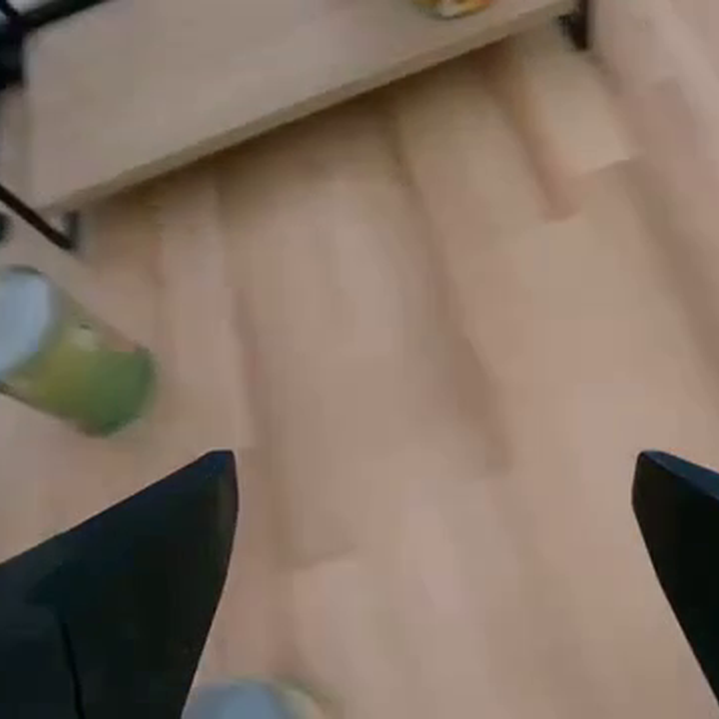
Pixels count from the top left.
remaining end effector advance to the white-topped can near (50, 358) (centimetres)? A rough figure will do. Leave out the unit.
23
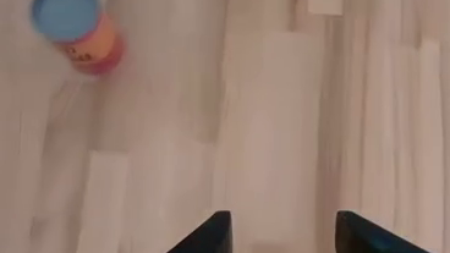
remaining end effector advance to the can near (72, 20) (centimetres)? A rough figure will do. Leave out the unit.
30
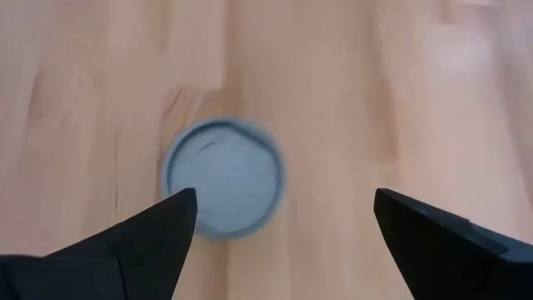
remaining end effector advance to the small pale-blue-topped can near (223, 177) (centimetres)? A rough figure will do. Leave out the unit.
3
